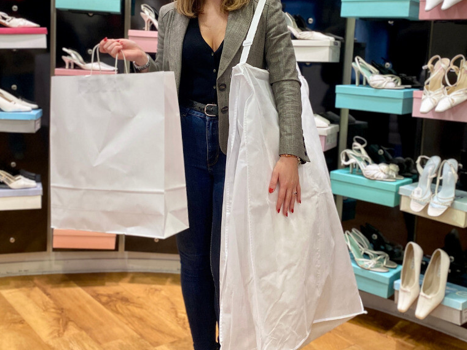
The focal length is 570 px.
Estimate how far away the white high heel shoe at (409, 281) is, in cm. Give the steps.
Edge pixels: (414, 242), (404, 312)
Actual size across the line of sight ≈ 35.2 cm
Apparent size = √((414 - 404)² + (312 - 242)²) = 71 px
Distance from the camera = focal length × actual size / apparent size = 570 × 35.2 / 71 = 282.6 cm
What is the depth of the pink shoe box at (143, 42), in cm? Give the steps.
Edge pixels: (128, 38), (157, 38)
Actual size across the line of sight ≈ 17.1 cm
Apparent size = 157 - 128 = 29 px
Distance from the camera = focal length × actual size / apparent size = 570 × 17.1 / 29 = 336.1 cm
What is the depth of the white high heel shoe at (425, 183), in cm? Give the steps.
Edge pixels: (431, 156), (415, 212)
Actual size across the line of sight ≈ 28.1 cm
Apparent size = √((431 - 415)² + (212 - 156)²) = 58 px
Distance from the camera = focal length × actual size / apparent size = 570 × 28.1 / 58 = 276.2 cm
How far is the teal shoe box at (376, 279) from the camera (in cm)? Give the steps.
Edge pixels: (351, 265), (400, 274)
Actual size across the line of sight ≈ 25.6 cm
Apparent size = √((400 - 351)² + (274 - 265)²) = 50 px
Distance from the camera = focal length × actual size / apparent size = 570 × 25.6 / 50 = 291.8 cm
